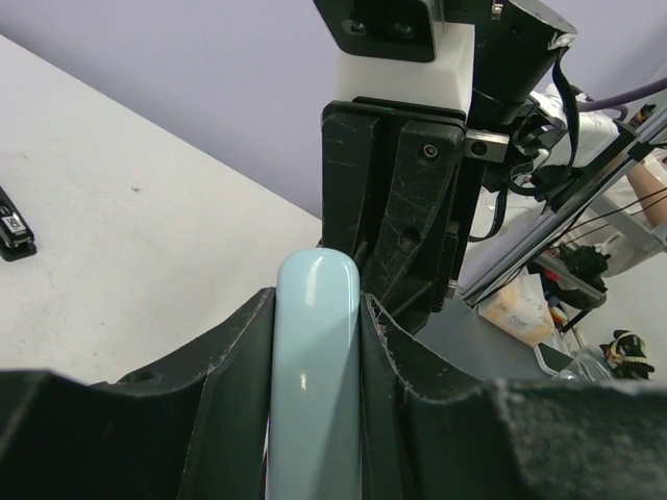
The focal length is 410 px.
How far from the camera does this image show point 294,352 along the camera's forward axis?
0.410 ft

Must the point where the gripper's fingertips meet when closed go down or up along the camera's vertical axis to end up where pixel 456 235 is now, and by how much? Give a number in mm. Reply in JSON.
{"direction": "up", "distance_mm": 26}

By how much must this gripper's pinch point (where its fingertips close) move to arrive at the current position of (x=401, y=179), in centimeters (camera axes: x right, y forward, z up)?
(3.2, 0.9, 4.6)

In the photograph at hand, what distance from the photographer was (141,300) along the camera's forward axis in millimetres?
486

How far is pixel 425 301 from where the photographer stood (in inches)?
7.86

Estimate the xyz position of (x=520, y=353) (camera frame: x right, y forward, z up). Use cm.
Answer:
(38.1, 82.0, -19.9)

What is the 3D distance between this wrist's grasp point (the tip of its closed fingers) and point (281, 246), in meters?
0.54

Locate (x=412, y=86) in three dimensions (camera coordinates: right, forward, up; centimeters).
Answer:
(3.3, 16.6, 6.8)

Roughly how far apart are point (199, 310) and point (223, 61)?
0.44 metres

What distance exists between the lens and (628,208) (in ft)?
2.43

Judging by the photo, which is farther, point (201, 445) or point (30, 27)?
point (30, 27)

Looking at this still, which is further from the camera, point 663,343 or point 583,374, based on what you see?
point 663,343

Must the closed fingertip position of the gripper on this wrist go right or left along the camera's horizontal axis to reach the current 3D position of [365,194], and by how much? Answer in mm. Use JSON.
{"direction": "right", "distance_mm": 19}

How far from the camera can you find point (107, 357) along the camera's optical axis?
422mm

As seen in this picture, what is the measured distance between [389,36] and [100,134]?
63.8cm

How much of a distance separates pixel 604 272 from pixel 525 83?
1.41 metres

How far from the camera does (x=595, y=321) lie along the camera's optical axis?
8.361 feet

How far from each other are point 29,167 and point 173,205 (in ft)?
0.61

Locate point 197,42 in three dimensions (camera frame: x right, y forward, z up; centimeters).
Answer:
(-22.6, 68.5, 35.8)

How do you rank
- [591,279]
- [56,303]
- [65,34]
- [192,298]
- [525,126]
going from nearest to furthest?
[525,126]
[56,303]
[192,298]
[65,34]
[591,279]

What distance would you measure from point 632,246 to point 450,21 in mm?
1471

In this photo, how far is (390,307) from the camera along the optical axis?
0.18m

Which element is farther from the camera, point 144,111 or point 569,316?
point 569,316

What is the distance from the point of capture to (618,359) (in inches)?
88.33

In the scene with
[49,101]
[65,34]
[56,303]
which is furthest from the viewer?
[65,34]

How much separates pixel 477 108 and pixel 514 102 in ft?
0.06

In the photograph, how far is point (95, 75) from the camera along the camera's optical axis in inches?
29.28
